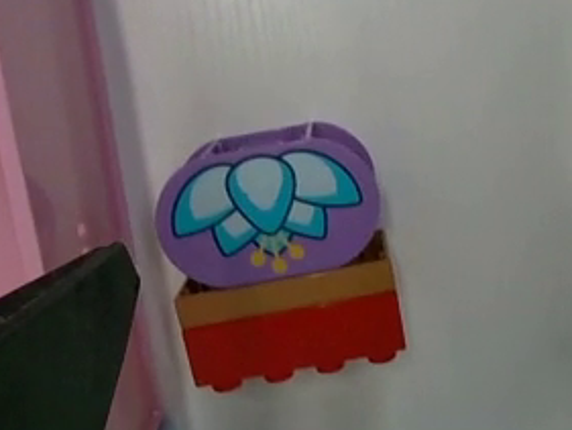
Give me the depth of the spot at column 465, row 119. approximately 0.245 metres
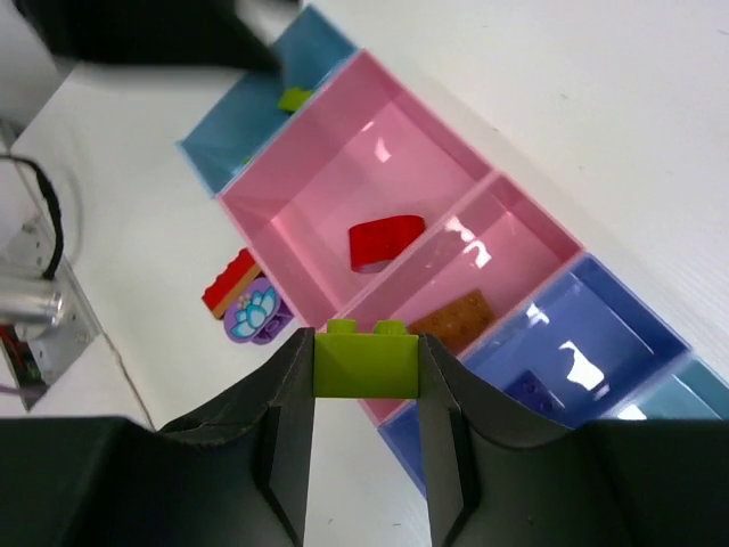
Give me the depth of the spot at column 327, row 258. approximately 0.396 metres
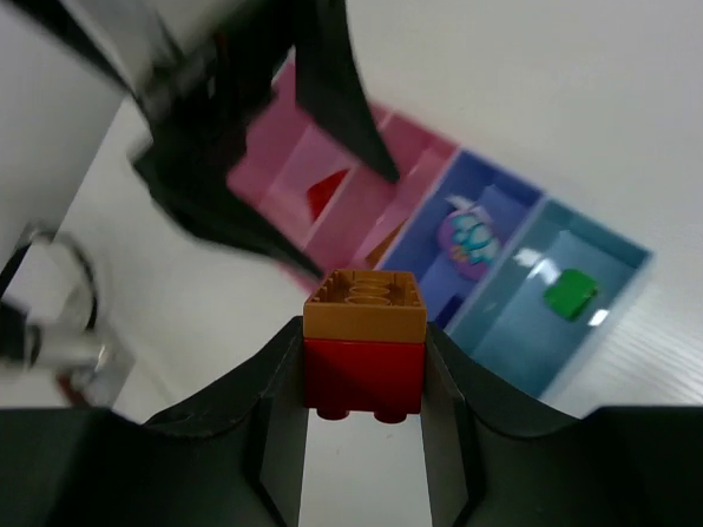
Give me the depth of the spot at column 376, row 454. approximately 0.399 metres
